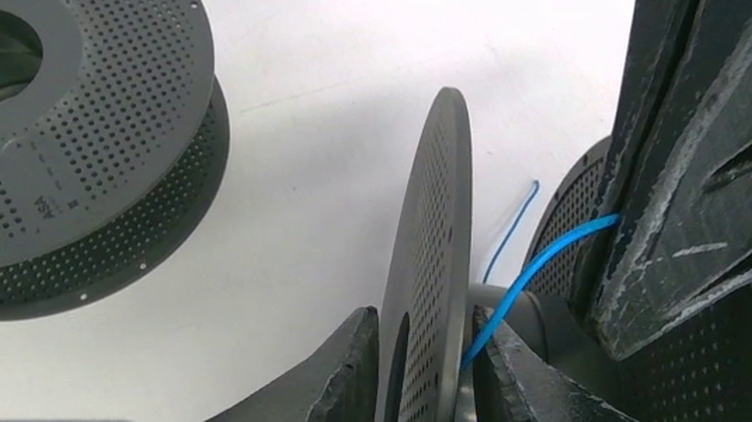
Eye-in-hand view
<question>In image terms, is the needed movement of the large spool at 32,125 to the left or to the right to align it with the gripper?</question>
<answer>right</answer>
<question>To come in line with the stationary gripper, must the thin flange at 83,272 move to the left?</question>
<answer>No</answer>
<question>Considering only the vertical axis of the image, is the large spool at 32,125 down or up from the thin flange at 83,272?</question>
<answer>up</answer>
